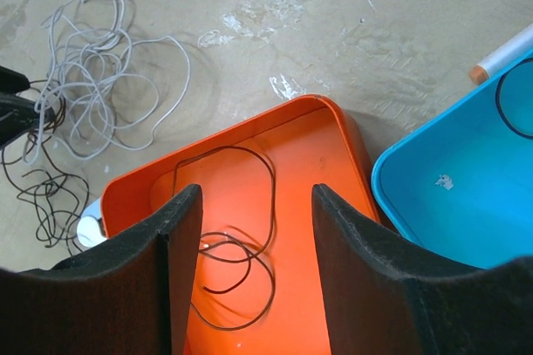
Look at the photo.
(1) so is the blue tray located at <488, 215> within 20 inches of the fingertips in a straight line or what?
Solution: Yes.
(2) Which direction, right or left, gets the orange tray located at <303, 133> over to the blue tray located at <488, 215>?
Solution: Right.
(3) Would a 2.5 inches forward shift leave the gripper's fingertips beyond the orange tray located at <303, 133>?
Solution: No.
(4) In the displayed image, does the orange tray located at <303, 133> lie down or up relative to the blue tray located at <488, 215>?
Solution: Up.
